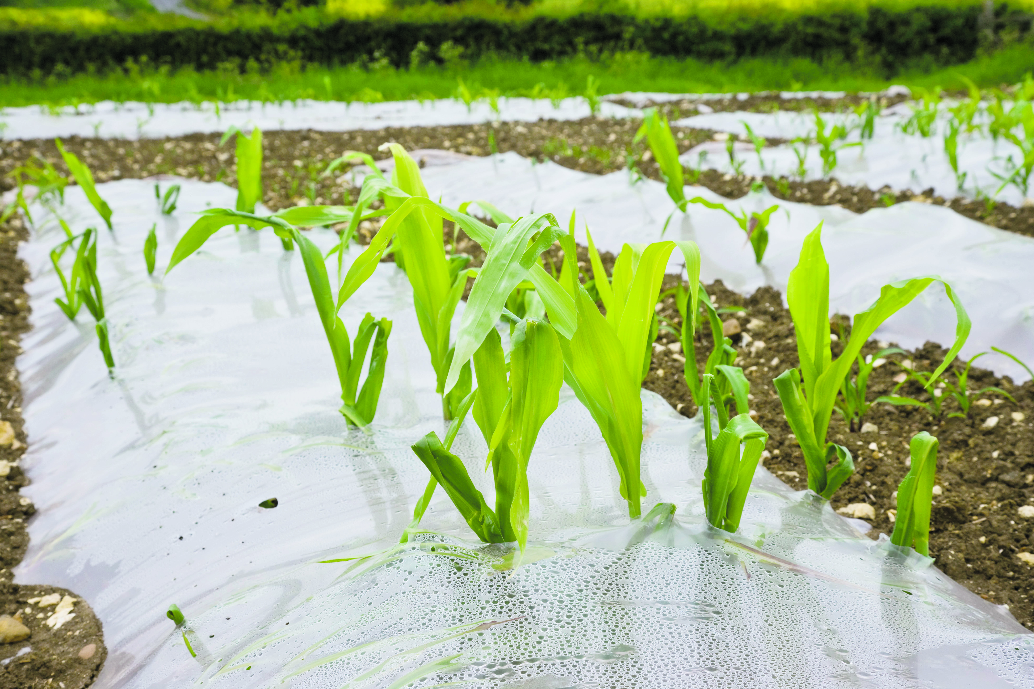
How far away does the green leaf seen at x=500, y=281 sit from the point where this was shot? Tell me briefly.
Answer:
Somewhere near 50.2 cm.
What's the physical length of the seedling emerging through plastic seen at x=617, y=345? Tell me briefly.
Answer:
22.7 cm end to end.
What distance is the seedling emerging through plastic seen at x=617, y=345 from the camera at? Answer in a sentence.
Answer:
Its depth is about 59.5 cm.
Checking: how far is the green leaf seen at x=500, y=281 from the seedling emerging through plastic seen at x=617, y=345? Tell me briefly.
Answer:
Roughly 13.8 cm.
